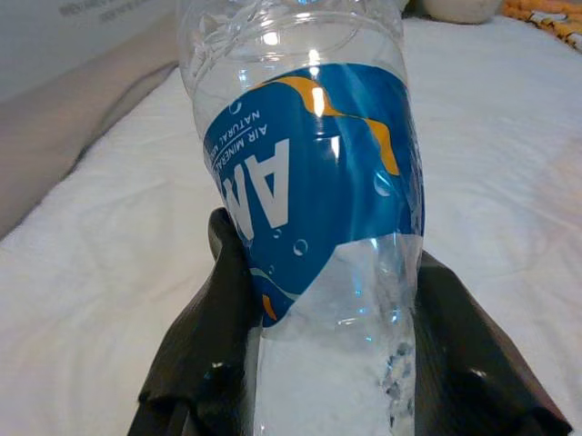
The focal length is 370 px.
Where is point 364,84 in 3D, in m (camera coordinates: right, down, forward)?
(0.014, -0.027, 0.074)

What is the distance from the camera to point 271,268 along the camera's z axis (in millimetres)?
74

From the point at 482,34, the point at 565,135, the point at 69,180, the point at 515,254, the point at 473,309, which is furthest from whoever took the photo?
the point at 482,34

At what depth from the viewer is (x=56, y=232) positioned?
30.9 centimetres

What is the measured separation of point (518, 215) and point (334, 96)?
1.106ft

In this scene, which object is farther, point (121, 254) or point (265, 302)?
point (121, 254)

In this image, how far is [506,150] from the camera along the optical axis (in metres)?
0.443

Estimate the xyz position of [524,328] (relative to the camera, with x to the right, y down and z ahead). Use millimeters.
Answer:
(152, 73, 245)

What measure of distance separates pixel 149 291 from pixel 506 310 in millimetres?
251

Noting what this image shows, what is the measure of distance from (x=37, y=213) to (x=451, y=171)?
1.338 ft

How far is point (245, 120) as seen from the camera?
76mm

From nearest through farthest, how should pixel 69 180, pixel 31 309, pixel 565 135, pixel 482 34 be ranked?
pixel 31 309 → pixel 69 180 → pixel 565 135 → pixel 482 34

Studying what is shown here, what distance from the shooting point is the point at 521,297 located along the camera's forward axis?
0.265 m

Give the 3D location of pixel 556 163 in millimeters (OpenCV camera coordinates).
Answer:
(300, -63, 422)

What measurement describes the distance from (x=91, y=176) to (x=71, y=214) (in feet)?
0.210

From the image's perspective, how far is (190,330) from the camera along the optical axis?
0.212 ft

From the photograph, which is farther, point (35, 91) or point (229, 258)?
point (35, 91)

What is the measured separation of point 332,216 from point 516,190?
0.379 metres

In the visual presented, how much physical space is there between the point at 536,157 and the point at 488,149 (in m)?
0.051

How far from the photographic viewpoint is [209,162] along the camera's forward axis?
87 millimetres

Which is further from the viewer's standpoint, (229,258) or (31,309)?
(31,309)

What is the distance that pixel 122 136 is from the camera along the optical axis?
17.56 inches

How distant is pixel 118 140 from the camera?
438 millimetres
